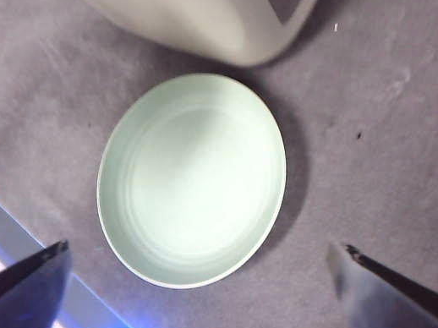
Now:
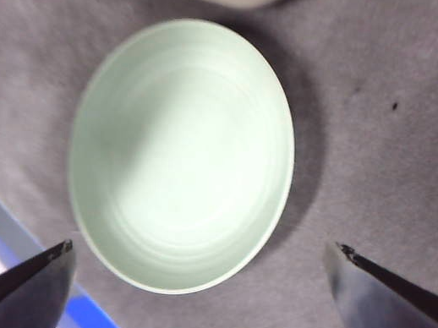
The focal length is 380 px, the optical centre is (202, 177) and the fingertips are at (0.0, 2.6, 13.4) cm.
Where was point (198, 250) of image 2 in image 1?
[207, 255]
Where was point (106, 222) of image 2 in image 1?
[129, 236]
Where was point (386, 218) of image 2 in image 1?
[357, 218]
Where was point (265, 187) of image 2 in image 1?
[262, 200]
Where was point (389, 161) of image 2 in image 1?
[357, 175]
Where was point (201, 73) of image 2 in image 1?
[212, 114]
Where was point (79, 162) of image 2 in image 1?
[107, 186]
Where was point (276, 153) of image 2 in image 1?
[272, 171]
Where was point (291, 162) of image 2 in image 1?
[283, 179]
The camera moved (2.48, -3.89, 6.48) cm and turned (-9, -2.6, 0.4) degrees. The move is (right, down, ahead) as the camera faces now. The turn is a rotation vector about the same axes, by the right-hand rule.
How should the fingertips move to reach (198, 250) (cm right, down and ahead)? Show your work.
Match in image 1: (207, 255)
Lens distortion: small
Corrected for the turn = (207, 255) rotated by (9, 2.6, -0.4) degrees = (224, 194)
Parallax in y = 194 - 250 = -56 px
Pixels from centre = 194 - 177 = 17 px
Depth = (focal length * move down - pixels from centre * move ahead) / parallax = (380 * (-3.89) - 17 * 6.48) / (-56) = (-1478.2 - 110.16) / (-56) = -1588.36 / (-56) = 28.4 cm
Right of the camera = (x - centre x) * depth / focal length = (198 - 202) * 28.4 / 380 = -0.3 cm
Down from the camera = (y - centre y) * depth / focal length = (250 - 177) * 28.4 / 380 = 5.5 cm
From the fingertips = (right, down, depth) - fingertips = (-0.3, 5.5, 28.4) - (0.0, 2.6, 13.4) = (-0.3, 2.9, 15.0) cm
Between the fingers? no
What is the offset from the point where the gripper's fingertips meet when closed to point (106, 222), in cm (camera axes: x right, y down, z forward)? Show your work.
Match in image 1: (129, 236)
Lens distortion: small
Corrected for the turn = (129, 236) rotated by (9, 2.6, -0.4) degrees = (148, 176)
Parallax in y = 176 - 222 = -46 px
Pixels from centre = 176 - 177 = -1 px
Depth = (focal length * move down - pixels from centre * move ahead) / parallax = (380 * (-3.89) - (-1) * 6.48) / (-46) = (-1478.2 - (-6.48)) / (-46) = -1471.72 / (-46) = 32.0 cm
Right of the camera = (x - centre x) * depth / focal length = (106 - 202) * 32.0 / 380 = -8.1 cm
Down from the camera = (y - centre y) * depth / focal length = (222 - 177) * 32.0 / 380 = 3.8 cm
From the fingertips = (right, down, depth) - fingertips = (-8.1, 3.8, 32.0) - (0.0, 2.6, 13.4) = (-8.1, 1.2, 18.6) cm
Between the fingers? no
